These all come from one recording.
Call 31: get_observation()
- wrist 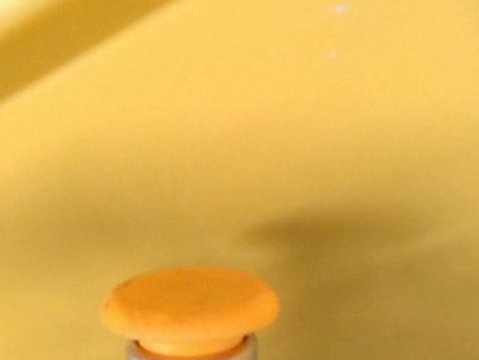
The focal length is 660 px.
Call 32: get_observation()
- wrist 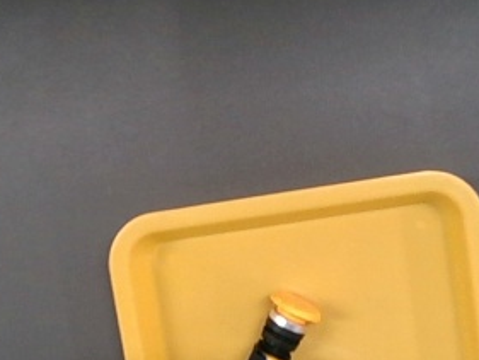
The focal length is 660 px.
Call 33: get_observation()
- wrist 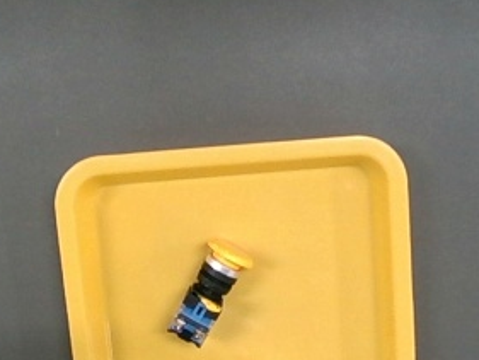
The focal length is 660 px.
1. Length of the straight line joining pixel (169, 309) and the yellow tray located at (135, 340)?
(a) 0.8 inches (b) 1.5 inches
b
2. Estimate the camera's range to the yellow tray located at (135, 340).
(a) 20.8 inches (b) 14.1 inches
a
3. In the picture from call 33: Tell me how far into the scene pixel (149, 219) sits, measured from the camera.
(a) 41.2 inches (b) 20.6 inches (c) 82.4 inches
b
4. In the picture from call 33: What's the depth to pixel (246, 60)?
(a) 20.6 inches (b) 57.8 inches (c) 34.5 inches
a
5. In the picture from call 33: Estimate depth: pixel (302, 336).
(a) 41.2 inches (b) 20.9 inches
b
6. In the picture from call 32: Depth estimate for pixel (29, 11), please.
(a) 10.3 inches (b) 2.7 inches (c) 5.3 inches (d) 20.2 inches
d
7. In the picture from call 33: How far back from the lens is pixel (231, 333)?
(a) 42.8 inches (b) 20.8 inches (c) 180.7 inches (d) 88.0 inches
b
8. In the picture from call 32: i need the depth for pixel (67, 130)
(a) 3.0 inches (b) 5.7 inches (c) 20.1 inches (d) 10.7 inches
c
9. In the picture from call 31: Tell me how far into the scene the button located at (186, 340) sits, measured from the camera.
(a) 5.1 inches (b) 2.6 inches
a
